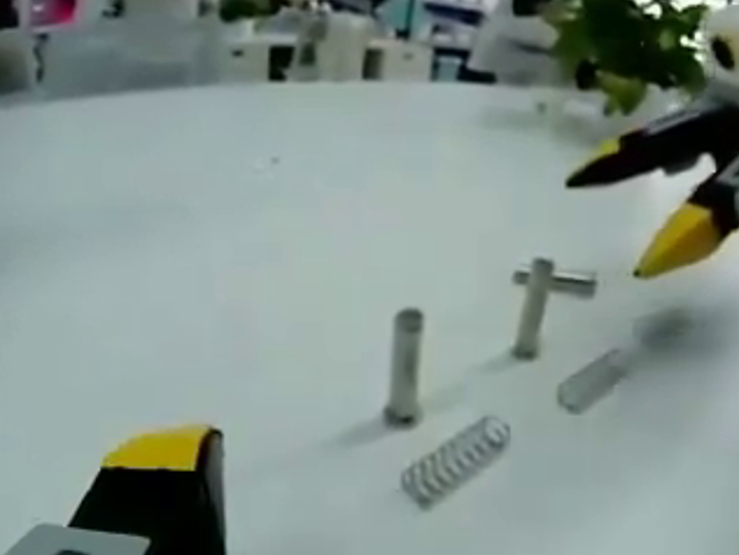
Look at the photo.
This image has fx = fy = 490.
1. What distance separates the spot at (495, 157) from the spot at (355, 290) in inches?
16
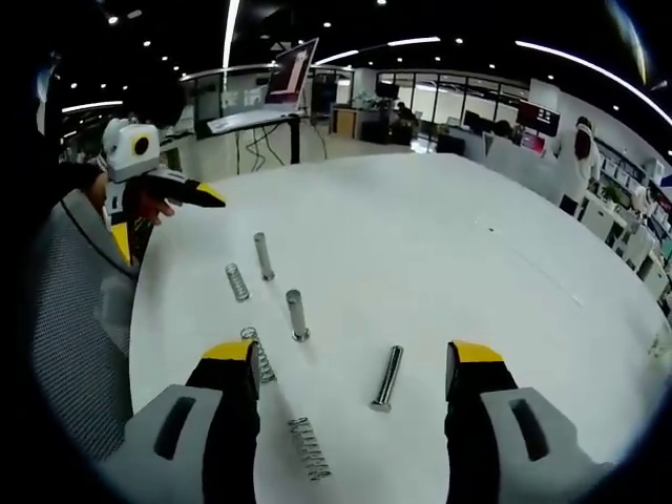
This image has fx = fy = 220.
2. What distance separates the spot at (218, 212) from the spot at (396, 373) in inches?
16
